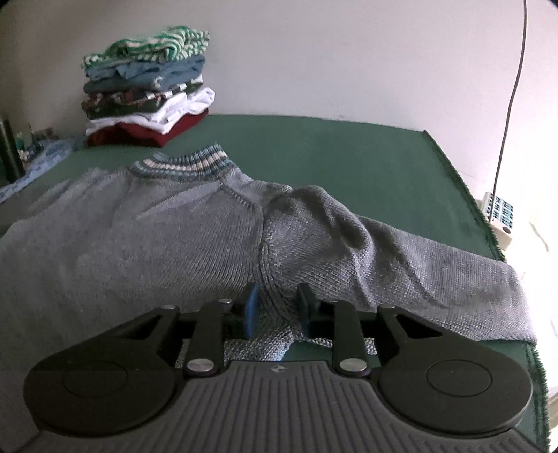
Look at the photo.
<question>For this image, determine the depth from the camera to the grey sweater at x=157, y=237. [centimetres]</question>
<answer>21.0</answer>
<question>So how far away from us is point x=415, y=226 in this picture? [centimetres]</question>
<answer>22.8</answer>
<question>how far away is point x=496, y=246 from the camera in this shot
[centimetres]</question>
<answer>19.7</answer>
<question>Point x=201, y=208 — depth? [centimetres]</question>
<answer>24.2</answer>
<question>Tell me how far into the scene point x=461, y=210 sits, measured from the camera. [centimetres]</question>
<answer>24.8</answer>
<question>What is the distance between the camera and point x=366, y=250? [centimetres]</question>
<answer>18.8</answer>
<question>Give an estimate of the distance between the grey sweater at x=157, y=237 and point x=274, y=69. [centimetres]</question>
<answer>44.3</answer>
